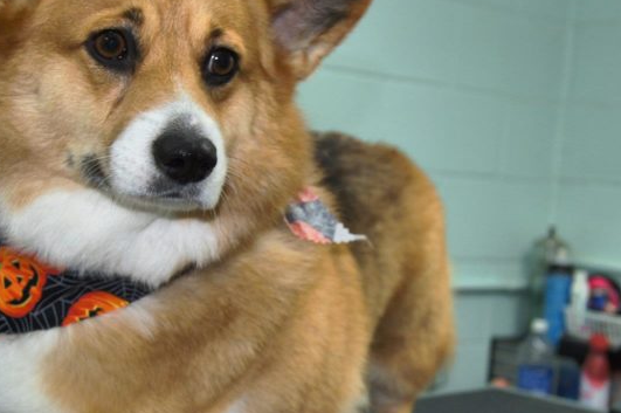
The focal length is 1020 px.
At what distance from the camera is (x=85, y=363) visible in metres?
1.08

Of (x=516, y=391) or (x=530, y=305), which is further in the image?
(x=530, y=305)

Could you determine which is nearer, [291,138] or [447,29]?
[291,138]

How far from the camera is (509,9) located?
3.13 meters

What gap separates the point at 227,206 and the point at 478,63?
2019 millimetres

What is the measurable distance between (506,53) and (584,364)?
38.4 inches

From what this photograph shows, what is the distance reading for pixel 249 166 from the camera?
1.20 m

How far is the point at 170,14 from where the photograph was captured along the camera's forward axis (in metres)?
1.15

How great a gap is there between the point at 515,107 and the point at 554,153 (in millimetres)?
245

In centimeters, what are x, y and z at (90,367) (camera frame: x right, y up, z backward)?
(-23, -17, -108)

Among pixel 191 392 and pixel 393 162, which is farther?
pixel 393 162

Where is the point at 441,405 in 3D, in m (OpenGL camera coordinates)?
(0.29, -0.44, -2.26)

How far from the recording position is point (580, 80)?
3260 millimetres

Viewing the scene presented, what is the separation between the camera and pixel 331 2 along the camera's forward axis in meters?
1.33

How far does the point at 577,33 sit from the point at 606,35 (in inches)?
4.6

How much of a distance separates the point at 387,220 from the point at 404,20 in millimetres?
1327

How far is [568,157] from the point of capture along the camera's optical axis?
10.7ft

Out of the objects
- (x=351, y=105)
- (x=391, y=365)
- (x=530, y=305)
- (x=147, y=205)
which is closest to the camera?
(x=147, y=205)

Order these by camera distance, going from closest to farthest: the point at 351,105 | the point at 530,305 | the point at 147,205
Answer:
the point at 147,205, the point at 351,105, the point at 530,305

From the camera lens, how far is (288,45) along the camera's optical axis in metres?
1.36

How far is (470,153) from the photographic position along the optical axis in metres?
3.06

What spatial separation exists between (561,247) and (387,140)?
2.43 feet

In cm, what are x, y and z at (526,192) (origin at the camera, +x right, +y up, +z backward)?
(68, 4, -323)
